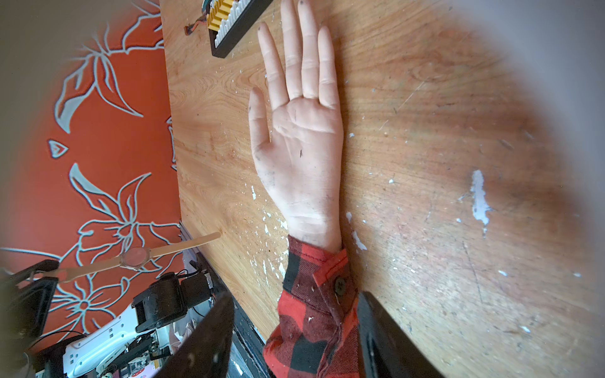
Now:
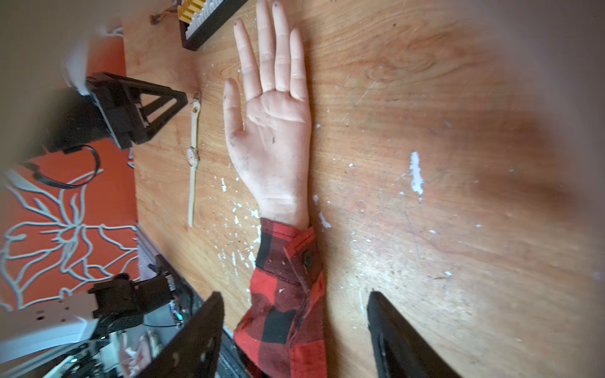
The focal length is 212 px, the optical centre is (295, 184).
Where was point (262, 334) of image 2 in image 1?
[290, 361]
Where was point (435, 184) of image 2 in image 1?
[507, 213]
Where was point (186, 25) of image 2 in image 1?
[215, 33]
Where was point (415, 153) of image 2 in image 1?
[478, 172]
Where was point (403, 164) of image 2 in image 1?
[460, 185]
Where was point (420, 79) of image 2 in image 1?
[486, 76]
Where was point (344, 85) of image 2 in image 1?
[382, 87]
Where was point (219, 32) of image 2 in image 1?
[246, 37]
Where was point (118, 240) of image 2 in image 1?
[165, 236]
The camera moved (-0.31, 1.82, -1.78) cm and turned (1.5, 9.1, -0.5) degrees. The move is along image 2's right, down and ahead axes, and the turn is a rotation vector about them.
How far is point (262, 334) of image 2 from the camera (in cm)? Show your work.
Match in image 1: (290, 361)
Lens distortion: small, but non-square pixels can throw off triangulation
Depth by eye ≈ 19.5 cm
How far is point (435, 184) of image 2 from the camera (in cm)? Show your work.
Match in image 1: (507, 213)
Lens distortion: small
With the camera's turn undone = (507, 213) rotated by (-1.5, -9.1, 0.5) degrees = (449, 216)
Parallax in y = 216 - 184 = 32 px
Pixels from centre = 216 - 184 = 32 px
Depth = (focal length * move down - pixels from centre * move ahead) / parallax = (212 * 1.82 - 32 * (-1.78)) / 32 = (385.84 - (-56.96)) / 32 = 442.8 / 32 = 13.8 cm
